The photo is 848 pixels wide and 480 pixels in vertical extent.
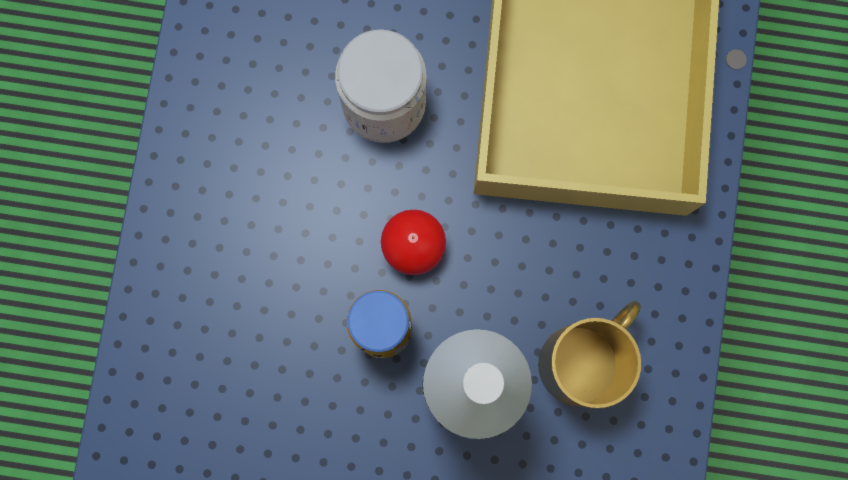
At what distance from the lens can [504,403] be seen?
827 mm

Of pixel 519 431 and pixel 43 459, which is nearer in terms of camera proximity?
pixel 519 431

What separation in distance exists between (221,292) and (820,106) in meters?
1.426

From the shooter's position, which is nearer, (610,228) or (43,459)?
(610,228)

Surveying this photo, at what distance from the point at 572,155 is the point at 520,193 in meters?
0.079

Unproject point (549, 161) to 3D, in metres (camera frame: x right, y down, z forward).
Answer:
(0.132, -0.083, 1.126)

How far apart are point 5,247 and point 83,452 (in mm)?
1079

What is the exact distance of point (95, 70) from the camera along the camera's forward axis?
209.1 cm

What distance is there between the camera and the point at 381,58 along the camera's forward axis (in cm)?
102.0

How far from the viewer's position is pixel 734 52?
1.145 meters

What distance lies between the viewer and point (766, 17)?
2114 mm

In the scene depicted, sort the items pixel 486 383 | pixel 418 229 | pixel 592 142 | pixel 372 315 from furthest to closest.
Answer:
pixel 592 142, pixel 418 229, pixel 372 315, pixel 486 383

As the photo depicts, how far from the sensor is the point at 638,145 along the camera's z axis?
1.129m

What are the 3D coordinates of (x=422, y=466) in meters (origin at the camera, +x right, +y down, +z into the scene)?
(-0.002, 0.230, 1.085)

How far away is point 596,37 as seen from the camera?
3.758ft

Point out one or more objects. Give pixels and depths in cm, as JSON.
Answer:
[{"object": "mug", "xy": [592, 360], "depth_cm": 109.7}, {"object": "bottle", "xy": [477, 384], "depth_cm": 78.8}]

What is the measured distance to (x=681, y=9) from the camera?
45.28 inches

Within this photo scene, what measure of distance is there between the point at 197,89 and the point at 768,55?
1.349m
